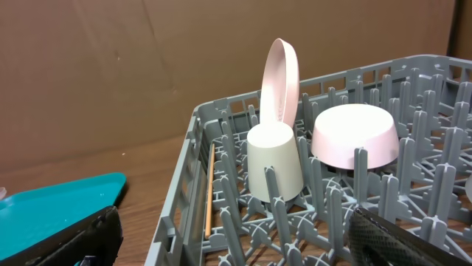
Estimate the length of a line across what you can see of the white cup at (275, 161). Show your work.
Actual size ≈ 6.2 cm
Endpoints: (248, 163), (299, 160)
Size in the image = √((299 - 248)² + (163 - 160)²) = 51 px
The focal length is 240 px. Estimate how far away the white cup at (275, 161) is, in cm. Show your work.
Distance = focal length · actual size / size in the image = 240 · 6.2 / 51 = 29.2 cm
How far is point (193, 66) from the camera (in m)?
0.570
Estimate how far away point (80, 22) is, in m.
0.522
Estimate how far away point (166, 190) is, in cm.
44.0
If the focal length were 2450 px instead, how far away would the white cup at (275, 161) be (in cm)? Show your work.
Distance = focal length · actual size / size in the image = 2450 · 6.2 / 51 = 297.8 cm
